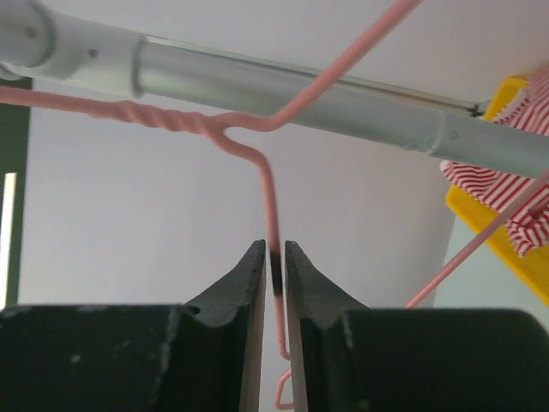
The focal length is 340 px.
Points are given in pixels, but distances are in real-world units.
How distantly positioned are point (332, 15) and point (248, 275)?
0.494 m

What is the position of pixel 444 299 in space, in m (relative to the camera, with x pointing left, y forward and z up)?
(-0.357, 0.715, -0.197)

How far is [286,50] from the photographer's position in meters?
0.623

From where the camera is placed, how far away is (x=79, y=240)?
0.737 m

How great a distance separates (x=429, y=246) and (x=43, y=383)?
0.868m

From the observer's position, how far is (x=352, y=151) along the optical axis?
764mm

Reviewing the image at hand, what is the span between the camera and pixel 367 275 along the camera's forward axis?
31.49 inches

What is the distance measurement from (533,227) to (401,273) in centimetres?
42.7

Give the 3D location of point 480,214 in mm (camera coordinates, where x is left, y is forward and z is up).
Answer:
(-373, 613, -11)

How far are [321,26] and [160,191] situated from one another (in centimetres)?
46.4

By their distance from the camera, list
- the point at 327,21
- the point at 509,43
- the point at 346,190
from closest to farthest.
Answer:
the point at 509,43 → the point at 327,21 → the point at 346,190

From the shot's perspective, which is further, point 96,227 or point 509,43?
point 96,227

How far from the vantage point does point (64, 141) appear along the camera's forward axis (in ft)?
2.328

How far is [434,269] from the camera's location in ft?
2.620

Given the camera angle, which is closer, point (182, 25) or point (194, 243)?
point (182, 25)

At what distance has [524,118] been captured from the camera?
0.449 metres

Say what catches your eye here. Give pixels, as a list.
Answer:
- pink wire hanger (171, 116)
- metal rail (343, 99)

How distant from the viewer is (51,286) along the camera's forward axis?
2.440 feet
